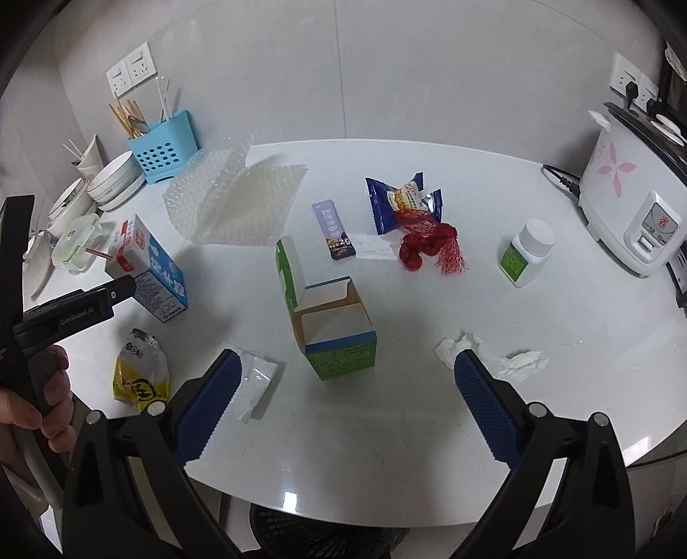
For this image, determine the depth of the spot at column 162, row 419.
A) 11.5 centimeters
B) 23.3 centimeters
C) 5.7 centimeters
C) 5.7 centimeters
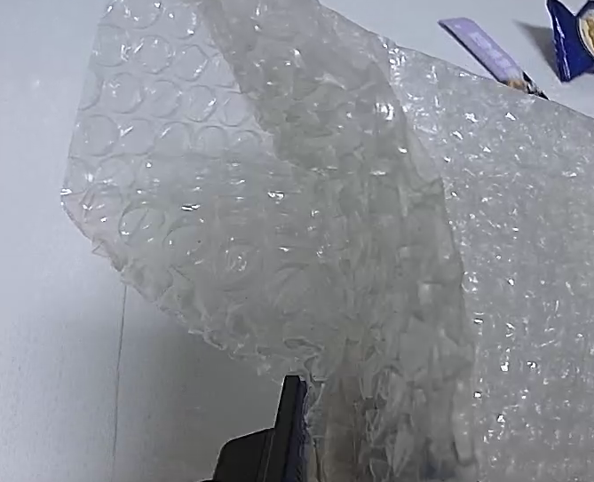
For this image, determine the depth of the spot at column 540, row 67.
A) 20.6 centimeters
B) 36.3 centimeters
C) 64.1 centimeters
B) 36.3 centimeters
